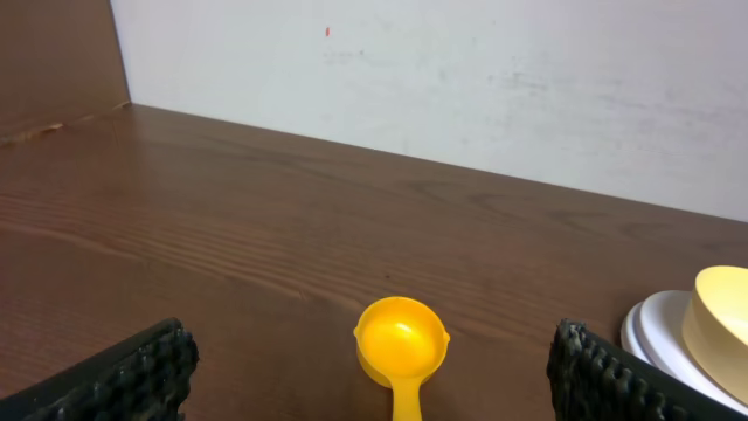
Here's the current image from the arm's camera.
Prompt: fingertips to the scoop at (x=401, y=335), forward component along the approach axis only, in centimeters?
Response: The scoop at (x=401, y=335): 16 centimeters.

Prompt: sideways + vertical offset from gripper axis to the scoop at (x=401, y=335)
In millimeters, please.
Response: It's 20 millimeters right and 148 millimeters down.

